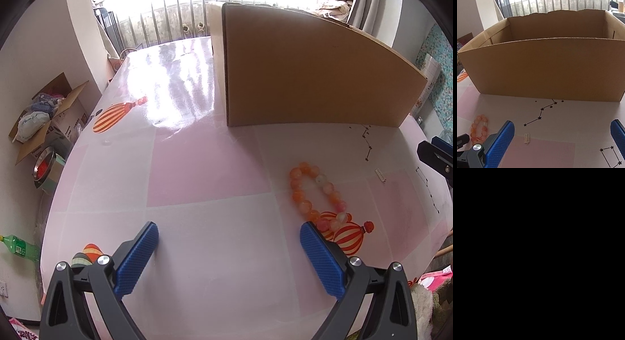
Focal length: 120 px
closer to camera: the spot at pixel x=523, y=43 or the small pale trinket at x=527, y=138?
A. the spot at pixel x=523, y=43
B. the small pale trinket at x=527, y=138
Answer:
A.
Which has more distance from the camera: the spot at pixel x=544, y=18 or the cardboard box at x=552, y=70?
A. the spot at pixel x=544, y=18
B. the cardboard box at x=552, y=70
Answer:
A.
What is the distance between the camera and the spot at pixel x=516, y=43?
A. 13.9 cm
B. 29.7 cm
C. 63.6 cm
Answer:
A.
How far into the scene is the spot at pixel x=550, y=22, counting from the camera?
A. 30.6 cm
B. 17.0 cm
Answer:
A.
